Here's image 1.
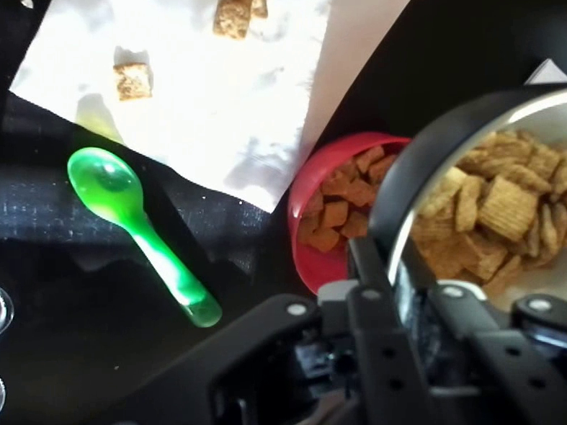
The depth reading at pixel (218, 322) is 389 millimeters.
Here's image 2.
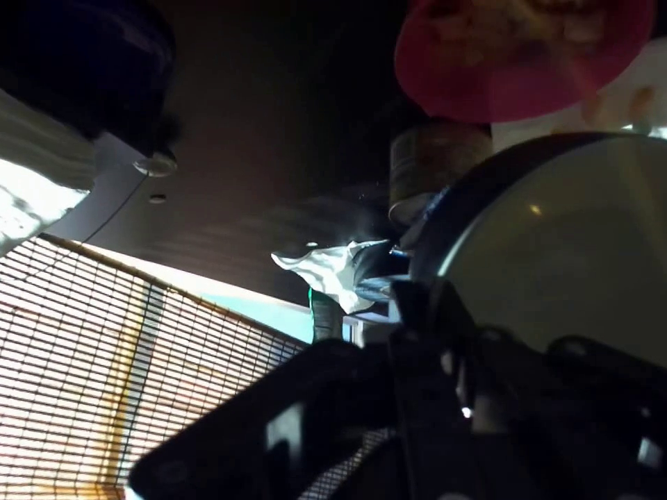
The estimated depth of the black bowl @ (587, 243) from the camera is 183 millimeters.
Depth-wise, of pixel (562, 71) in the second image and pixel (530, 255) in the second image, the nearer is pixel (530, 255) in the second image.
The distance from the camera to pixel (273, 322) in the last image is 1664 millimeters.
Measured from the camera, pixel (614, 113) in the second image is 364 millimeters away.
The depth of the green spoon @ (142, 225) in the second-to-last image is 318 millimeters.
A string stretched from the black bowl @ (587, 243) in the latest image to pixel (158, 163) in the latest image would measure 366 millimeters.
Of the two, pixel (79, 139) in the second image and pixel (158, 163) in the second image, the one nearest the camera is pixel (79, 139) in the second image.
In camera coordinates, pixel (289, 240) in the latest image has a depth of 658 millimeters.
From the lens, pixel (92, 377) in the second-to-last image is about 377 millimeters away.
